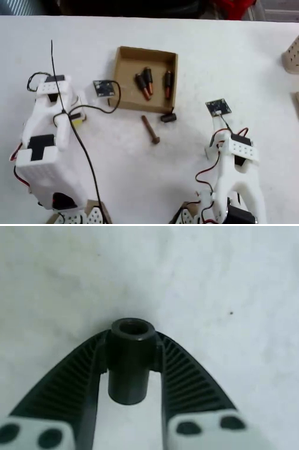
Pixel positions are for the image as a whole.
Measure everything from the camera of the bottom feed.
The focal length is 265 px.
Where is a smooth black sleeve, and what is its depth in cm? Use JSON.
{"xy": [128, 373], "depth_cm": 11.9}
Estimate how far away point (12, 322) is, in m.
0.126
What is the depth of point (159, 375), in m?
0.142
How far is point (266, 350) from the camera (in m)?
0.142
